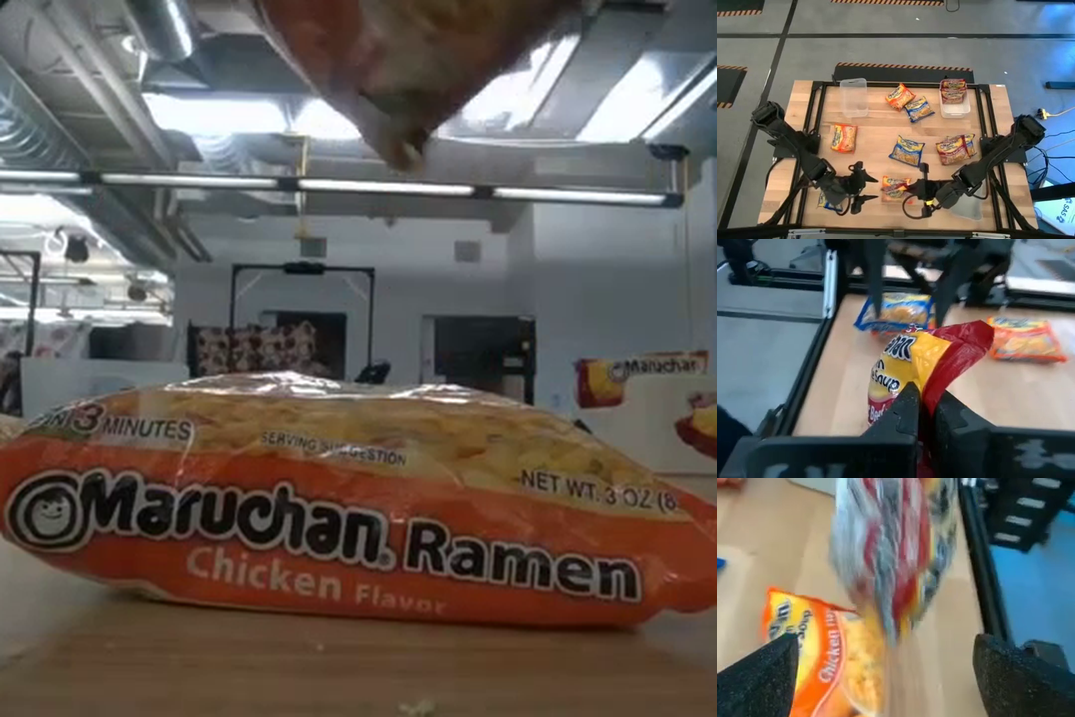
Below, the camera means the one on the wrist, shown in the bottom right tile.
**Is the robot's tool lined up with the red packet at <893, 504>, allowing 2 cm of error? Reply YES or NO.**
NO

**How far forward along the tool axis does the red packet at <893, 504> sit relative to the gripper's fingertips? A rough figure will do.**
roughly 4 cm

